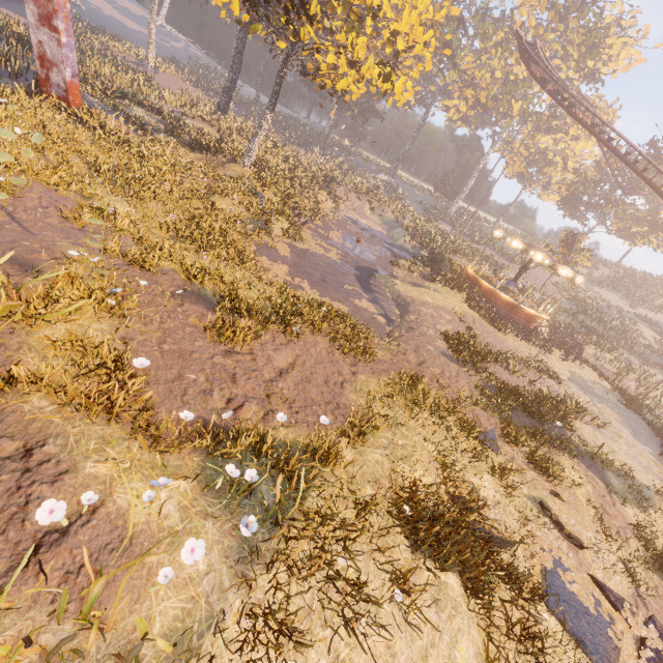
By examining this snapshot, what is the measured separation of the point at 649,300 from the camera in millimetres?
51750

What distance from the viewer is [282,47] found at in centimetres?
1677

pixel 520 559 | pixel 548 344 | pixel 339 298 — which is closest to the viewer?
pixel 520 559

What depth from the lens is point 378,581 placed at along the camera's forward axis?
15.9ft

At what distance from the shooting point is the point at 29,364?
5.12 metres

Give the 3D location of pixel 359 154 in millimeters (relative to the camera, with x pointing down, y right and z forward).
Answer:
(-37264, 6010, 69938)

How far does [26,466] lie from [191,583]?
2.40 metres

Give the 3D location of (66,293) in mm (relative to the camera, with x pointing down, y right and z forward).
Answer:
(-732, -5127, 6422)

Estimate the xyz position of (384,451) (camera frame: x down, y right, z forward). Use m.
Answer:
(2.43, 1.08, 6.72)

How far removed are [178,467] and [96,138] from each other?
16.8 m

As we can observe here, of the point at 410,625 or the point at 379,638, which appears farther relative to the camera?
the point at 410,625

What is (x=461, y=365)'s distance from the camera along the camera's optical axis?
1341 centimetres

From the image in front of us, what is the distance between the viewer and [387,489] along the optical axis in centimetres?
558

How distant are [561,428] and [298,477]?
488 inches

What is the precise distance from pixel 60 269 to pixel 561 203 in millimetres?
62788

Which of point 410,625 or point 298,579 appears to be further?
point 410,625

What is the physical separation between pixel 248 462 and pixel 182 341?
3429mm

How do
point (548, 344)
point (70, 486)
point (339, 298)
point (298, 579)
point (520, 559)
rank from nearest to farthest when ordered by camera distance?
point (70, 486) < point (298, 579) < point (520, 559) < point (339, 298) < point (548, 344)

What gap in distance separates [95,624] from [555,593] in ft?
26.2

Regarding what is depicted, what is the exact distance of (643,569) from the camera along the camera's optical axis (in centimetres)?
848

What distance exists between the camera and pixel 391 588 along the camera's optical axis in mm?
4906

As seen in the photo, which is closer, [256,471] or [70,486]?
[70,486]

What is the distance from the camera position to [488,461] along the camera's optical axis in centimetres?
877
